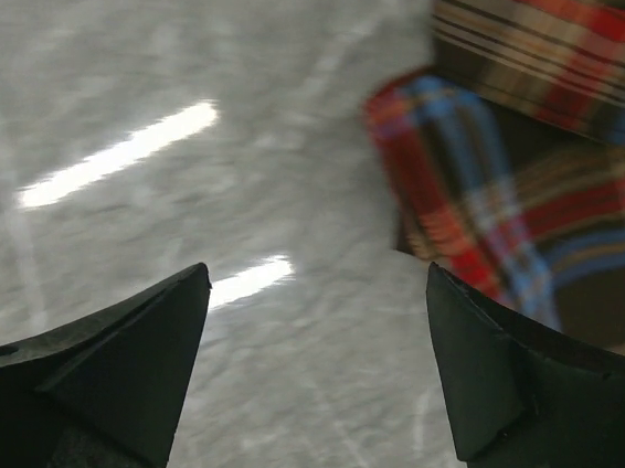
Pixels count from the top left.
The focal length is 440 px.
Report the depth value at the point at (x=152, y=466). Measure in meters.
It's 0.107 m away.
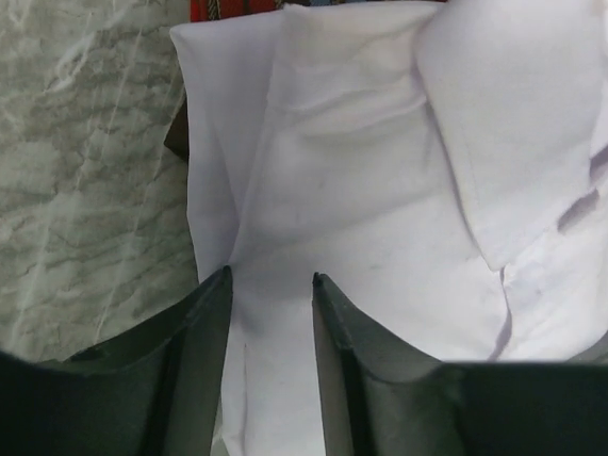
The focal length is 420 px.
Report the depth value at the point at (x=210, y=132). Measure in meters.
It's 0.132 m away.
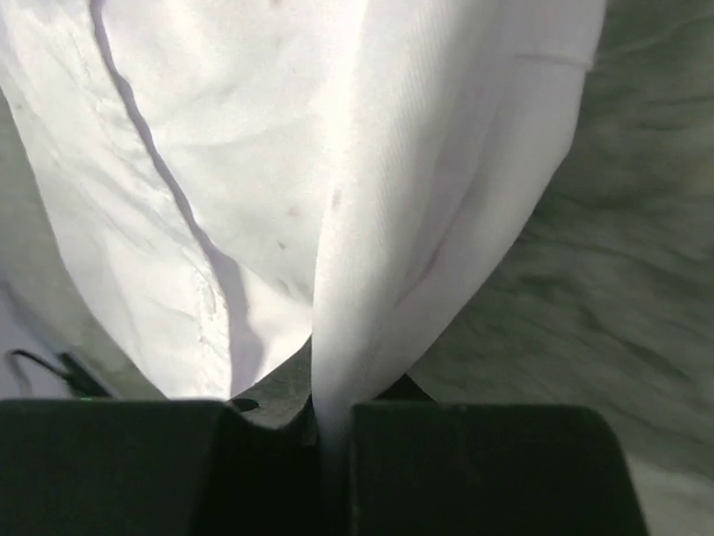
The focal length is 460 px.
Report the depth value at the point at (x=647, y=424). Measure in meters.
It's 0.112 m away.
